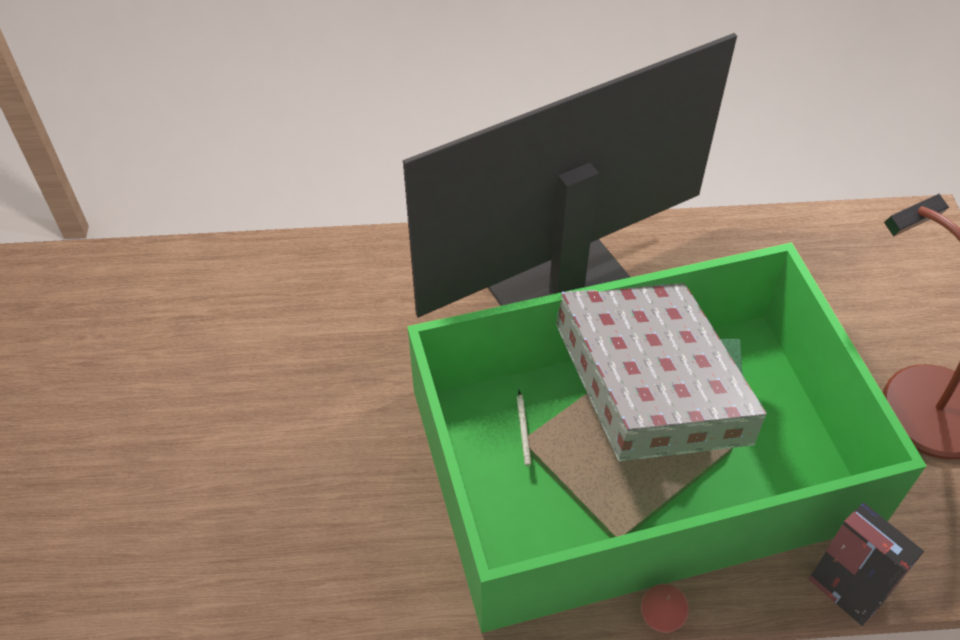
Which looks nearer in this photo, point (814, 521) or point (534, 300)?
point (814, 521)

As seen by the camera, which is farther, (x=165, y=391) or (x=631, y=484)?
(x=165, y=391)

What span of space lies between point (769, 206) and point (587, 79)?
1282 millimetres

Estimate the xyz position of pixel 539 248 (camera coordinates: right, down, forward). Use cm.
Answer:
(9.3, -11.2, 163.1)

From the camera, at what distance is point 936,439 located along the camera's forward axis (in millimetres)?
1550

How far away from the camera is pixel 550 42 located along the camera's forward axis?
3.126 m

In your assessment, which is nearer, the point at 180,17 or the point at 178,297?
the point at 178,297

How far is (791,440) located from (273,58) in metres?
2.095

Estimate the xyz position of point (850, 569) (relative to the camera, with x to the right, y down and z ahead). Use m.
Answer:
(0.478, 0.322, 1.342)

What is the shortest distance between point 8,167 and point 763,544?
2.286 m

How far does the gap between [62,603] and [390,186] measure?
1574 millimetres

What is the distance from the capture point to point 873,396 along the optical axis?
4.656ft

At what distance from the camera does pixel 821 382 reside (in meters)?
1.559

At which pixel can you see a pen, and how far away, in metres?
[523, 429], 1.548 metres

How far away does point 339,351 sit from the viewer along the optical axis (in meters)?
1.671

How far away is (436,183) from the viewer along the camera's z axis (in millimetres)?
1397

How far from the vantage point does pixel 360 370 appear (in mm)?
1649

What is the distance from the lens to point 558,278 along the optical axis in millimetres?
1672
